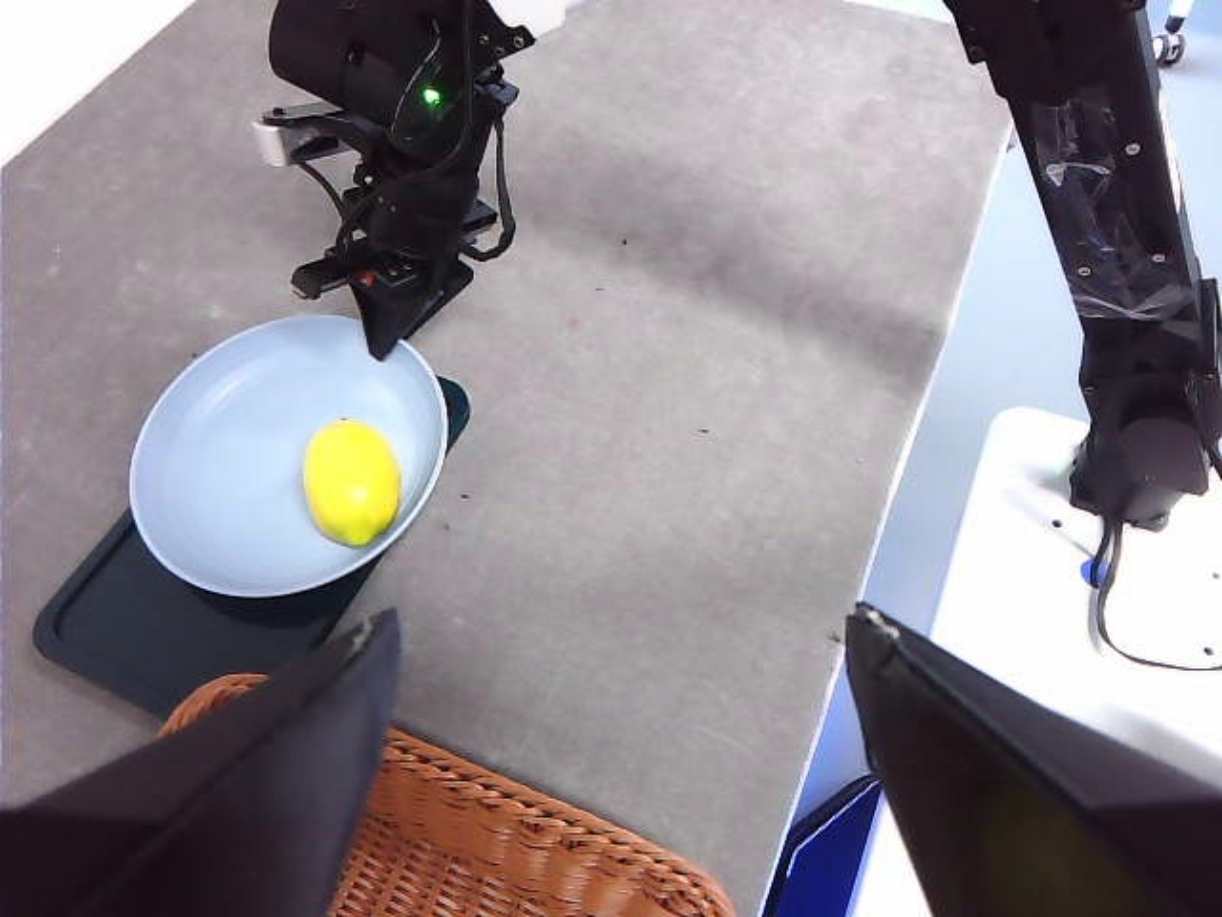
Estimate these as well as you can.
1. The lemon width, in centimetres? No need to be exact. Return JSON.
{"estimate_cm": 6}
2. Checking: how far is the plate from my camera right now, in centimetres? No need to be exact. Return JSON.
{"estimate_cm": 59}
3. How far is the plate at (231, 449) located from the lemon at (354, 480), in centimetres? No need to be exact. Return JSON.
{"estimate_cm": 13}
4. I want to know how far the lemon is from the camera. Use centimetres. No need to be exact. Return JSON.
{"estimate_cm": 51}
